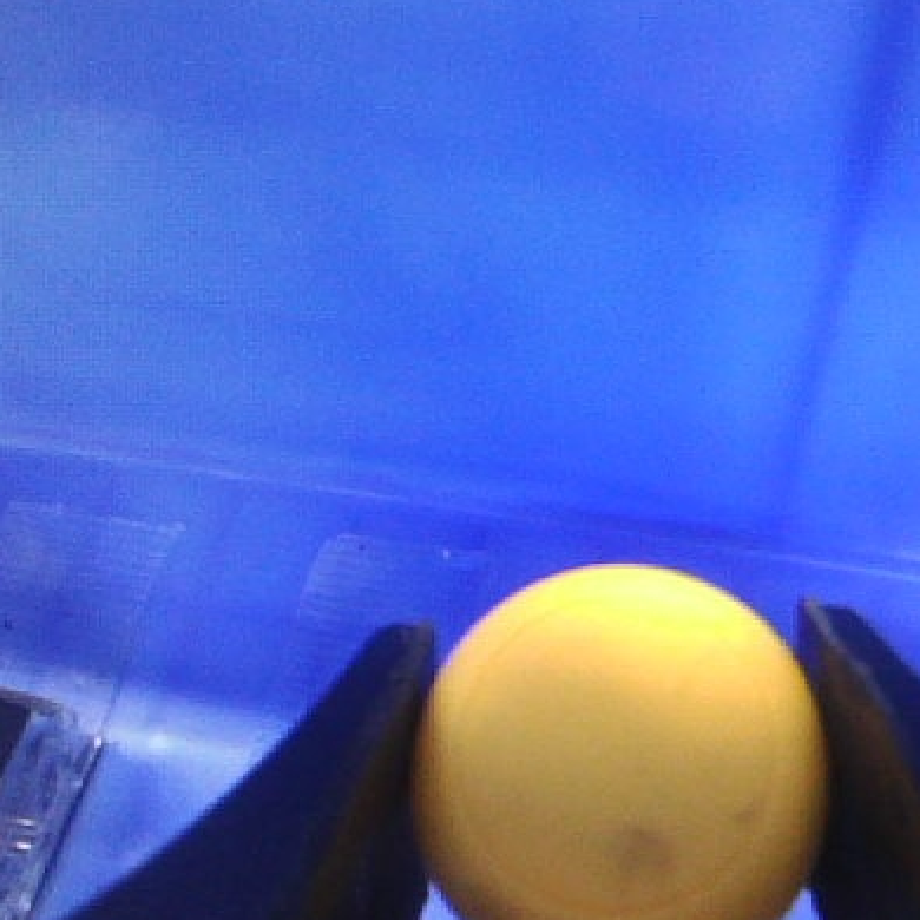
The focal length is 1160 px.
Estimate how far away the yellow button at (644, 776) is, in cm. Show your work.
Real span ≈ 3.4 cm
Edges: (416, 776), (824, 776)
Span in the image = 824 - 416 = 408 px
Distance from the camera = focal length × real span / span in the image = 1160 × 3.4 / 408 = 9.7 cm
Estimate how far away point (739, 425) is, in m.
0.164
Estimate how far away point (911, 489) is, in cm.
17.2
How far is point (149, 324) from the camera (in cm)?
16.9
